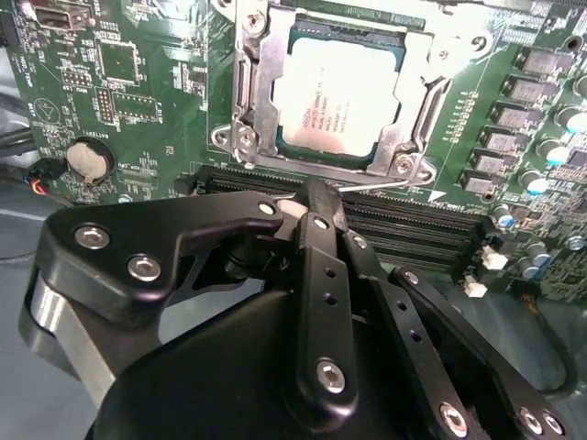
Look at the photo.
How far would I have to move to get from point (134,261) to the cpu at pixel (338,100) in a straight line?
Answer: 10.4 centimetres
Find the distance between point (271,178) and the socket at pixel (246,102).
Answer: 4.1 centimetres
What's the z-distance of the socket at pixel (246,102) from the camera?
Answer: 15.1 centimetres
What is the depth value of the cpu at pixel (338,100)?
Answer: 14.4 centimetres
